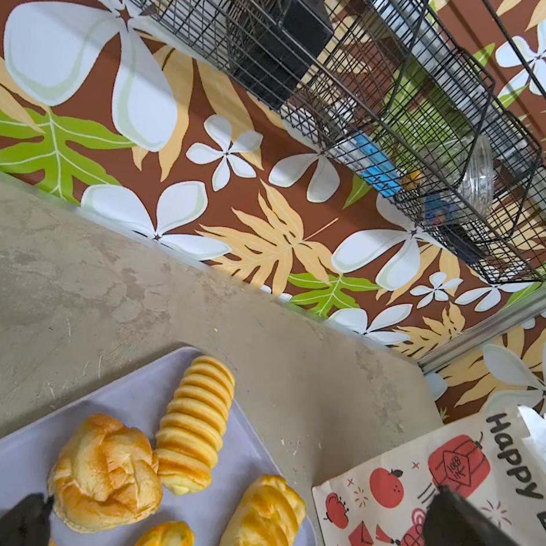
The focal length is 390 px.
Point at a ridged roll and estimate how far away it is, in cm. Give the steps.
Position in the image: (194, 423)
Edges: (174, 493), (214, 358)
Size in pixels = sqrt((214 - 174)^2 + (493 - 358)^2) = 141 px
Actual size: about 14.1 cm
Distance from the camera = focal length * actual size / size in pixels = 390 * 14.1 / 141 = 39.0 cm
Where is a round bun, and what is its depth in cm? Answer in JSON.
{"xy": [105, 485], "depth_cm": 30.4}
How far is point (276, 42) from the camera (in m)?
0.28
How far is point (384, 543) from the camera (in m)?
0.41
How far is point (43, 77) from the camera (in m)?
0.42
